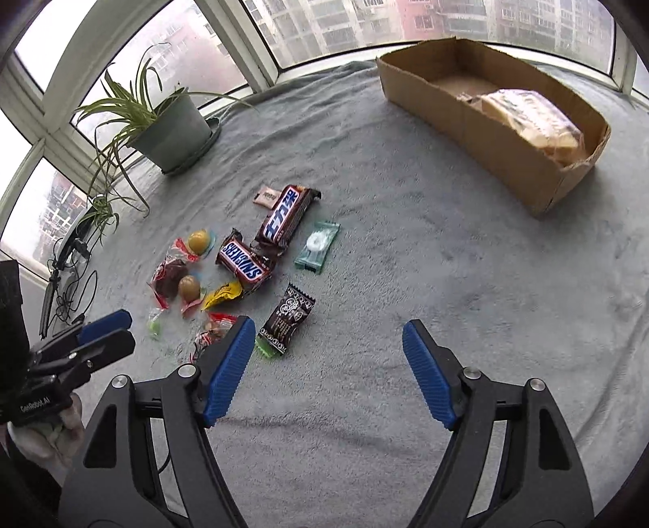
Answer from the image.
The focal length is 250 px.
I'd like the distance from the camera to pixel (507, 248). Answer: 6.1 in.
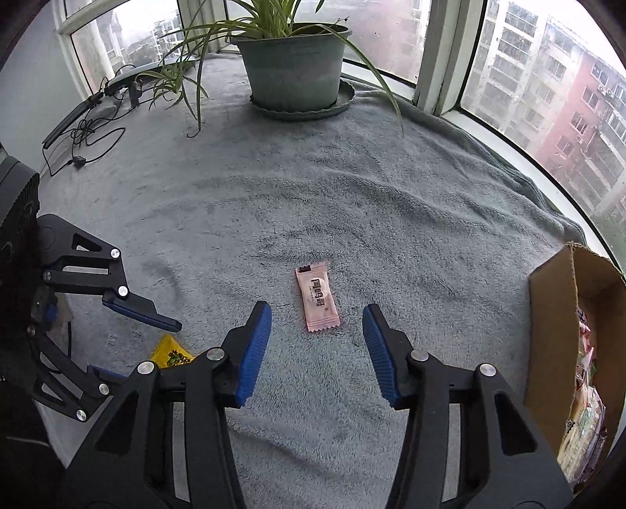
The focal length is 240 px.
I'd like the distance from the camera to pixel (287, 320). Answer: 6.2 in.
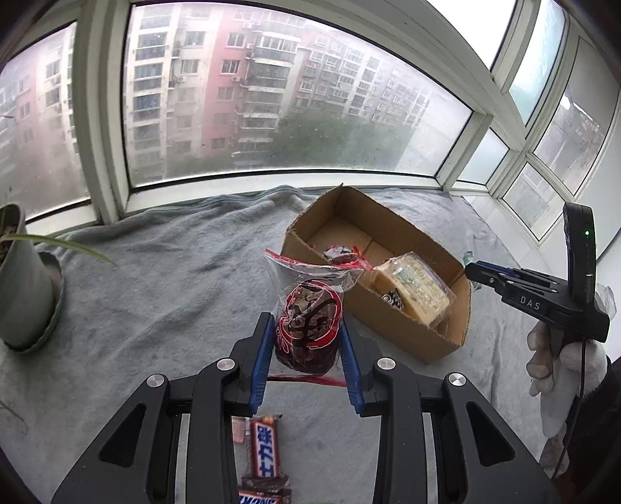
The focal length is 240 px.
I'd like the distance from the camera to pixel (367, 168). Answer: 20.2 in.
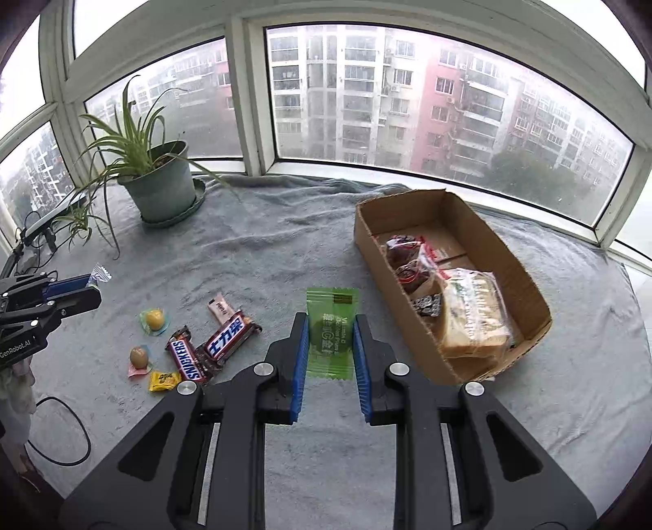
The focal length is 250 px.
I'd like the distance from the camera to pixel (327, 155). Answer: 18.2 in.
